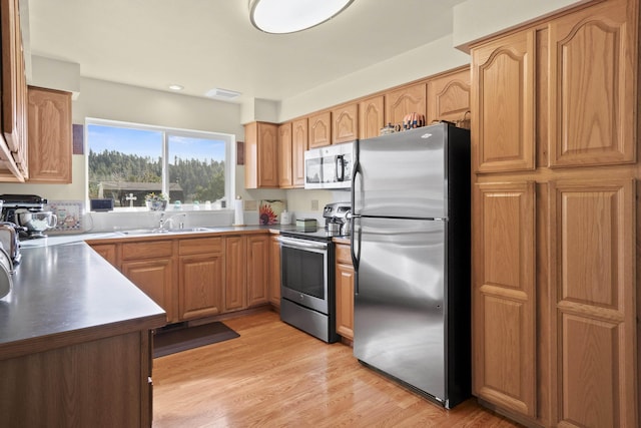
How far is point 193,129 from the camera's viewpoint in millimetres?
4246

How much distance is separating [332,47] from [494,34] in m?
1.21

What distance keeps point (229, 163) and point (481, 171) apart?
3214 millimetres

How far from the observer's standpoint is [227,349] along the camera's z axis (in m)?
3.07

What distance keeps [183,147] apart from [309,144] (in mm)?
1449

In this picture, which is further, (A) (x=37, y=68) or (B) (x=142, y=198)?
(B) (x=142, y=198)

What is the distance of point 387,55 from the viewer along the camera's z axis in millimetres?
3059

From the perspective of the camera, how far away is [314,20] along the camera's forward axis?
2.04 metres

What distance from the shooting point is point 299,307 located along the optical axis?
3482mm

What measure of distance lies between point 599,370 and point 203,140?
408cm

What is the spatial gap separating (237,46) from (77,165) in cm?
197

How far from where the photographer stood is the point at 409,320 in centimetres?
238

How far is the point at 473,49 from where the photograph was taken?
2205mm

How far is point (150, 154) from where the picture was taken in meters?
4.07

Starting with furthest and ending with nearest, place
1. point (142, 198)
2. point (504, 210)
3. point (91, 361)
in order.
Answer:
point (142, 198), point (504, 210), point (91, 361)

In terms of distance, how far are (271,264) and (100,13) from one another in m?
2.56

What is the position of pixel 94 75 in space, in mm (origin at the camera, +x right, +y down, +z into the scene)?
(-2085, -1276, 3523)

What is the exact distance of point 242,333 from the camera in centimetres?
343

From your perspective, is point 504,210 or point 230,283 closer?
point 504,210

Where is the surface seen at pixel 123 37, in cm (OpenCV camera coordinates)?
(-139, -124, 269)

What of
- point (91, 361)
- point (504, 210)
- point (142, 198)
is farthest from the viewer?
point (142, 198)

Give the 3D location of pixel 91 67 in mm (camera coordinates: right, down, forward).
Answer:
(-1980, -1265, 3303)

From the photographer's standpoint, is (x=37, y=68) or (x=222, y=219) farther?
(x=222, y=219)
